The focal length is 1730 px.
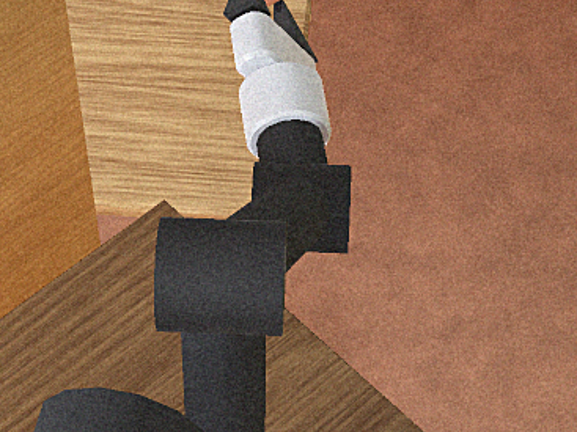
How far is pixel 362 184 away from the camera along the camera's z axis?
2.74 metres

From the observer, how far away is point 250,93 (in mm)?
1458

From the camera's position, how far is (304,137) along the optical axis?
1.43 meters

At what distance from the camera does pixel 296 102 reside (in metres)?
1.44

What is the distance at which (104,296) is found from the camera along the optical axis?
4.929ft

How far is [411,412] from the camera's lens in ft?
8.20

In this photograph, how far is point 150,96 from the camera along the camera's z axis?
2248 mm

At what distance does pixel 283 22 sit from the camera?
1559mm

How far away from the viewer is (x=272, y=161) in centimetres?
142.1
